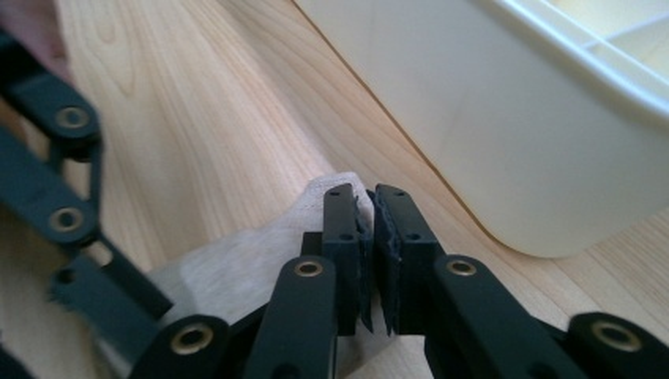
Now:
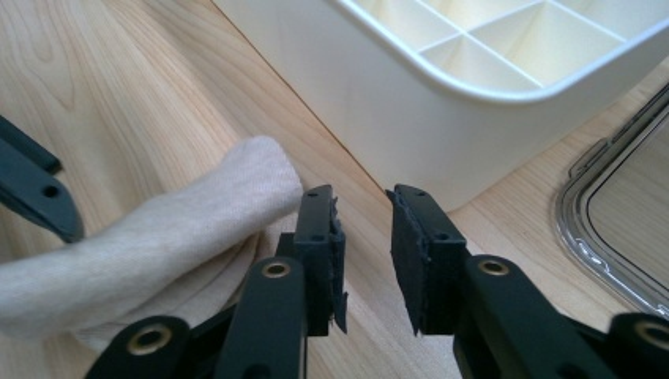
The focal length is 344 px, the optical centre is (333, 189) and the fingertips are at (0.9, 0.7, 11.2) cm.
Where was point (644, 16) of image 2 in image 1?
out of view
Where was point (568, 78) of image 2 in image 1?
out of view
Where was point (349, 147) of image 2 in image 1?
[438, 166]
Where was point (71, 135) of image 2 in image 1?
[129, 124]
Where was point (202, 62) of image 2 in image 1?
[269, 53]
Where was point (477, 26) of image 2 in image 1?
[616, 33]
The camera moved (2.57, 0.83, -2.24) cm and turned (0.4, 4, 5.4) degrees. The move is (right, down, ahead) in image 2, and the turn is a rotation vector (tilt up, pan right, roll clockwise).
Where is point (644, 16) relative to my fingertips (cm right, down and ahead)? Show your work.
Match in image 1: out of view, so can't triangulate
Estimated depth: about 19.5 cm
Right of the camera = (x - centre x) * depth / focal length = (644 - 333) * 19.5 / 344 = 17.6 cm
Down from the camera = (y - centre y) * depth / focal length = (16 - 189) * 19.5 / 344 = -9.8 cm
From the fingertips = (right, down, depth) - fingertips = (17.6, -9.8, 19.5) - (0.9, 0.7, 11.2) = (16.7, -10.5, 8.3) cm
Between the fingers? no
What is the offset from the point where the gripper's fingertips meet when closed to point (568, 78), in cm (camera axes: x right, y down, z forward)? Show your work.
Match in image 1: out of view, so can't triangulate
Estimated depth: about 9.6 cm
Right of the camera = (x - centre x) * depth / focal length = (568 - 333) * 9.6 / 344 = 6.6 cm
Down from the camera = (y - centre y) * depth / focal length = (78 - 189) * 9.6 / 344 = -3.1 cm
From the fingertips = (right, down, depth) - fingertips = (6.6, -3.1, 9.6) - (0.9, 0.7, 11.2) = (5.7, -3.8, -1.6) cm
Between the fingers? no
